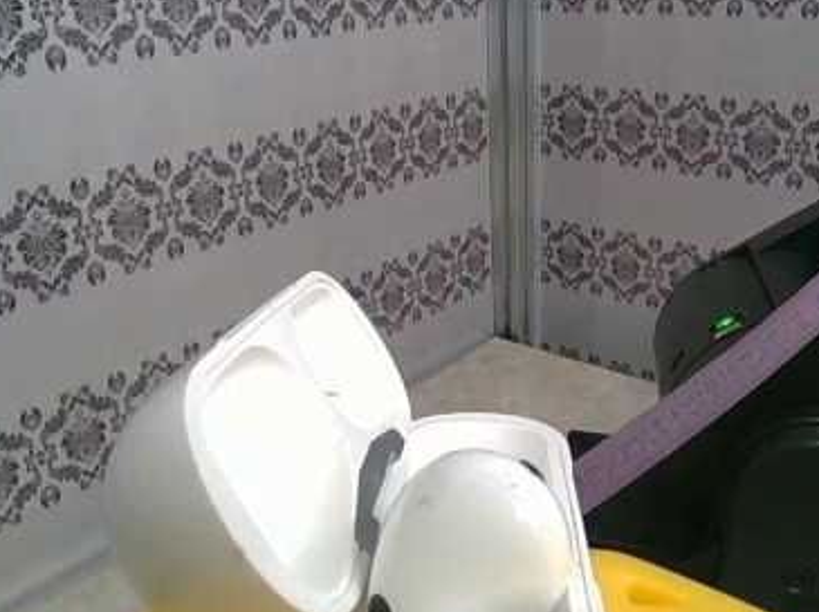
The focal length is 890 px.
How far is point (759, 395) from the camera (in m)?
0.181
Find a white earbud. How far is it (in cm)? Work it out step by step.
Pixel: (472, 561)
Edge pixels: (373, 564), (573, 564)
Span in the image = 573 - 373 = 200 px
True span ~ 1.5 cm
Depth = focal length * true span / span in the image = 890 * 1.5 / 200 = 6.7 cm
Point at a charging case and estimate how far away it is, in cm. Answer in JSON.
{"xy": [243, 505], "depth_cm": 5.7}
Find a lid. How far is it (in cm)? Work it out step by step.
Pixel: (299, 406)
Edge pixels: (242, 323), (365, 547)
Span in the image = sqrt((365 - 242)**2 + (547 - 323)**2) = 256 px
True span ~ 2.2 cm
Depth = focal length * true span / span in the image = 890 * 2.2 / 256 = 7.6 cm
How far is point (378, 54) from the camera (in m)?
0.715
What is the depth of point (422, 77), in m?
0.762
